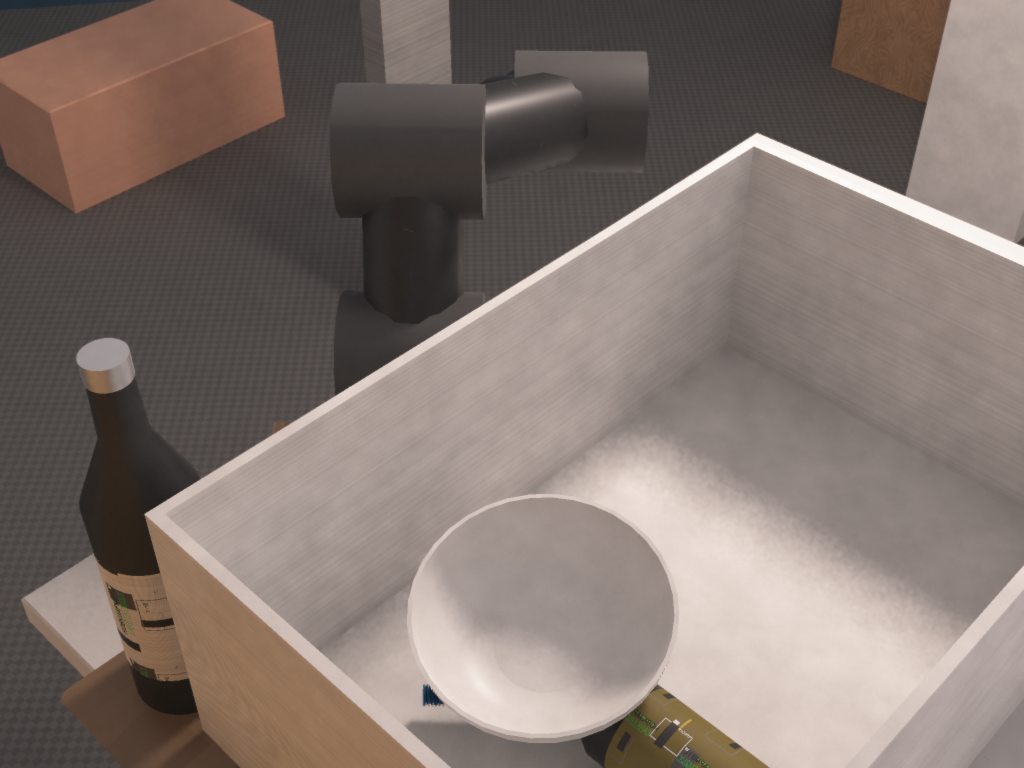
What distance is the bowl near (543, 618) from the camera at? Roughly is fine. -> Around 90 centimetres.
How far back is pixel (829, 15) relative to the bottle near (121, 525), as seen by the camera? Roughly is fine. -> Around 275 centimetres.
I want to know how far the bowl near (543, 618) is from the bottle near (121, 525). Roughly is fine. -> Around 29 centimetres.
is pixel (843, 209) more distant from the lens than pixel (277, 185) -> No.
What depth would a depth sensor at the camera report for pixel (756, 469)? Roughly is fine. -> Around 110 centimetres.
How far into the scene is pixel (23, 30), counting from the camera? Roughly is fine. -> Around 348 centimetres.
